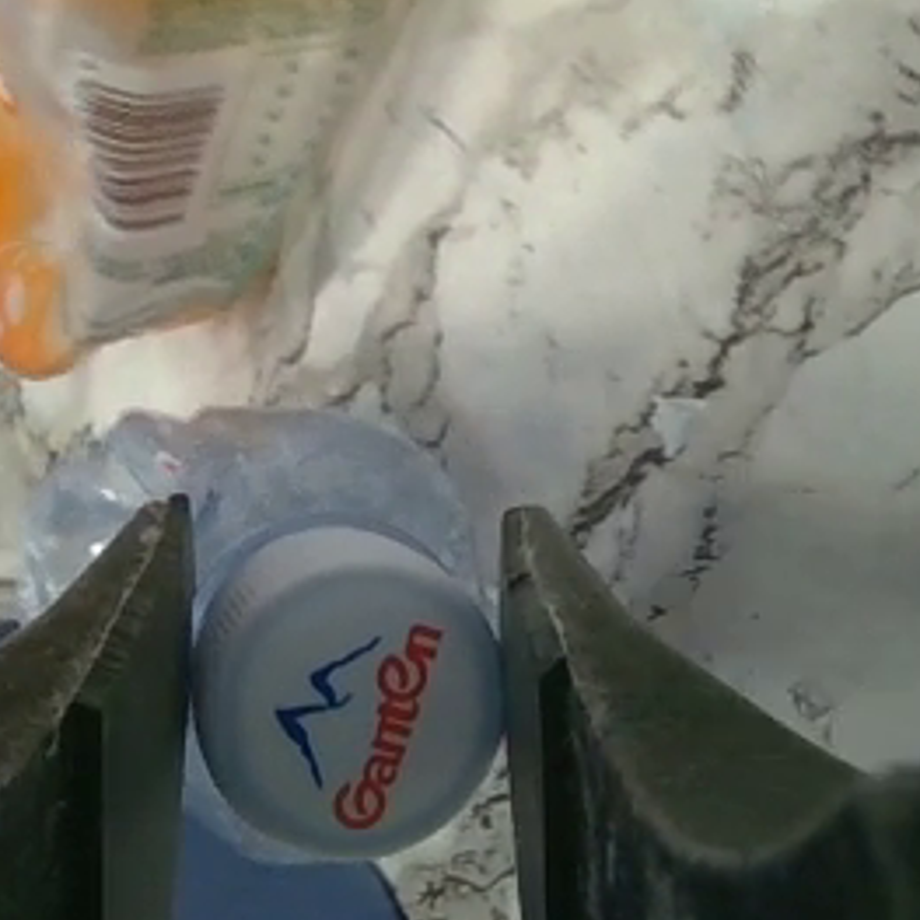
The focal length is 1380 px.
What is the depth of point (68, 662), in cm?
10.0
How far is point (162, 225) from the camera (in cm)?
20.3
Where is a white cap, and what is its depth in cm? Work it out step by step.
Pixel: (344, 659)
Endpoints: (348, 529), (348, 855)
Span in the image = 855 - 529 = 326 px
True span ~ 3.2 cm
Distance = focal length * true span / span in the image = 1380 * 3.2 / 326 = 13.5 cm
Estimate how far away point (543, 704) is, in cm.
11.0
